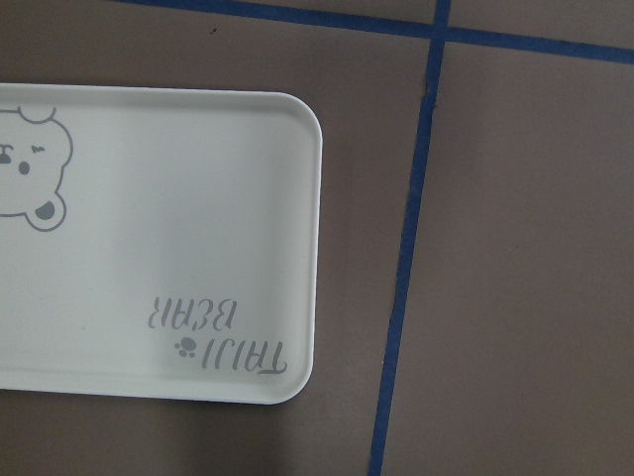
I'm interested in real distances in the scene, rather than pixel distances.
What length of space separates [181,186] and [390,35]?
0.611ft

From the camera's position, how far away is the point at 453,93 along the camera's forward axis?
0.329 m

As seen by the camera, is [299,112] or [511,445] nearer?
[299,112]

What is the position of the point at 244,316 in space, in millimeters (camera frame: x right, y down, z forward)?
(-55, 60, 343)

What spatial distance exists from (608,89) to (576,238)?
10.9cm

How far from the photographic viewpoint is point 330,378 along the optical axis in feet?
1.140

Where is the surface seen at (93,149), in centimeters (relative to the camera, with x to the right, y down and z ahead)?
(-16.5, -6.4, 33.6)

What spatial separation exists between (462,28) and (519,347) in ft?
0.777

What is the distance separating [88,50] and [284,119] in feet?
0.496

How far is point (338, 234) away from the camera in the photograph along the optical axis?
13.34 inches

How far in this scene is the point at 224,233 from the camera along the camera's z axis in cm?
33.9

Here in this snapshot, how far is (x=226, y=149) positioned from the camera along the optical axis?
13.13 inches

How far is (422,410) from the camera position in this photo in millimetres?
348

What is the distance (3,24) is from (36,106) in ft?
0.211

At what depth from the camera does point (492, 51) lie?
1.071 feet

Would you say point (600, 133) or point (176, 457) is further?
point (176, 457)

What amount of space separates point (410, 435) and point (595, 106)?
27.8cm

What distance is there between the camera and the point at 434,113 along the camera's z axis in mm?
330

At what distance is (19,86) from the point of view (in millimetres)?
330

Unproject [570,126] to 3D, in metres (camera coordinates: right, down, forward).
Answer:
(0.181, -0.079, 0.329)
